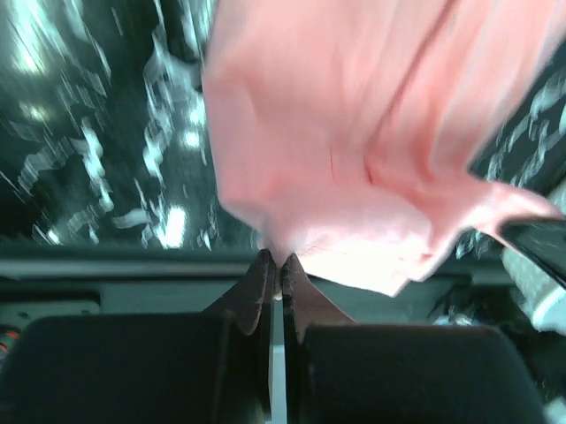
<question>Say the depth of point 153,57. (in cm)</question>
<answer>17.6 cm</answer>
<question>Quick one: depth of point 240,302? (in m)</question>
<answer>0.088 m</answer>
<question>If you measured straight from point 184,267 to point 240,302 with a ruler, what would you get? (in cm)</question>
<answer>21.0 cm</answer>
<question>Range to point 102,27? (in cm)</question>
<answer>16.1 cm</answer>
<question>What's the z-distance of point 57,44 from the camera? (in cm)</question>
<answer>16.0 cm</answer>
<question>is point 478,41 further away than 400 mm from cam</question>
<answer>No</answer>
